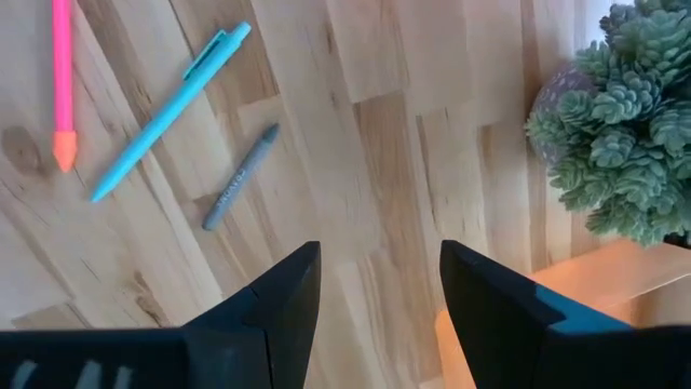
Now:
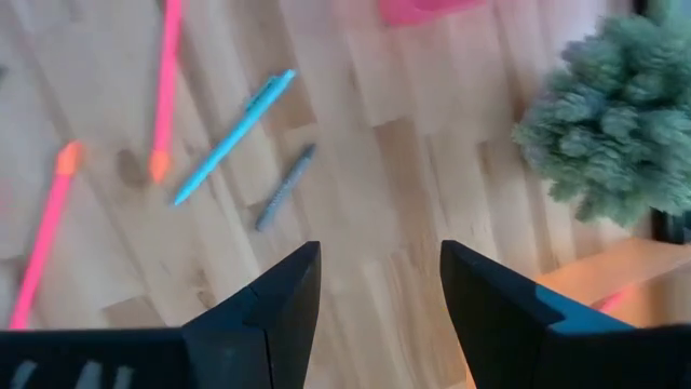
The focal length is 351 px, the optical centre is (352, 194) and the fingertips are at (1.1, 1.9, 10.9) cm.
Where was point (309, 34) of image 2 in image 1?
out of view
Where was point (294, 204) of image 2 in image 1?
[251, 197]
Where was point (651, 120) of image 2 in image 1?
out of view
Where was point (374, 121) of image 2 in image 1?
[353, 96]
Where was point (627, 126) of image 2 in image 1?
[687, 138]
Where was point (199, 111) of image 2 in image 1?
[119, 78]
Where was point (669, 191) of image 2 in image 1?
out of view
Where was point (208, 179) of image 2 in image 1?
[139, 167]
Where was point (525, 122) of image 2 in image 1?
[545, 112]
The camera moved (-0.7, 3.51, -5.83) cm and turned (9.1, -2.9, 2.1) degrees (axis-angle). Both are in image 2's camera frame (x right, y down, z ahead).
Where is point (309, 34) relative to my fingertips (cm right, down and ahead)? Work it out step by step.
In image 1: out of view, so can't triangulate
Depth by eye: about 28.2 cm
Right of the camera: about -3.5 cm
Down from the camera: about -13.0 cm
From the fingertips = (right, down, depth) - fingertips = (-3.5, -13.0, 28.2) - (1.1, 1.9, 10.9) = (-4.6, -14.9, 17.3) cm
If I closed now, would that point be between the fingertips? no
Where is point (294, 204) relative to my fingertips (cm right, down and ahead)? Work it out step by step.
In image 1: (251, 197)
Lens distortion: small
Corrected for the turn = (251, 197) rotated by (-9.1, 2.9, -2.1) degrees = (270, 256)
Disparity in y = 256 - 204 = 52 px
Pixels from centre = 256 - 194 = 62 px
Depth = (focal length * move down - pixels from centre * move ahead) / disparity = (351 * 3.51 - 62 * (-5.83)) / 52 = (1232.01 - (-361.46)) / 52 = 1593.47 / 52 = 30.6 cm
Right of the camera = (x - centre x) * depth / focal length = (294 - 352) * 30.6 / 351 = -5.1 cm
Down from the camera = (y - centre y) * depth / focal length = (204 - 194) * 30.6 / 351 = 0.9 cm
From the fingertips = (right, down, depth) - fingertips = (-5.1, 0.9, 30.6) - (1.1, 1.9, 10.9) = (-6.2, -1.0, 19.7) cm
If I closed now, would that point be between the fingertips? no
